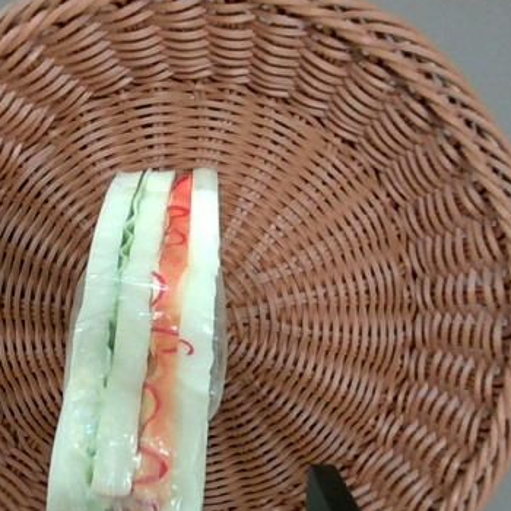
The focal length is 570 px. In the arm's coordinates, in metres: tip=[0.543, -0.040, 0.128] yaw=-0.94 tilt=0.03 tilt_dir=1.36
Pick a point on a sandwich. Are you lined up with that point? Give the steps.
Sandwich: at (137, 373)
Spot straight below the gripper: (147, 459)
Offset right in the image ≈ -0.004 m
Offset up in the image ≈ 0.022 m
Image right, in the arm's axes = (cos(yaw), sin(yaw)) = (cos(-0.94), sin(-0.94)) = (0.590, -0.808)
Image up, in the arm's axes = (-sin(yaw), cos(yaw)) = (0.808, 0.590)
Move = offset right × image right + offset up × image up = -0.004 × (0.590, -0.808) + 0.022 × (0.808, 0.590) = (0.015, 0.016) m
Goal = tip + move = (0.543, -0.040) + (0.015, 0.016) = (0.558, -0.024) m
Distance to move = √(0.015² + 0.016²) = 0.022 m
Lined up (within 0.02 m)? 0.022 ≥ 0.02, so no
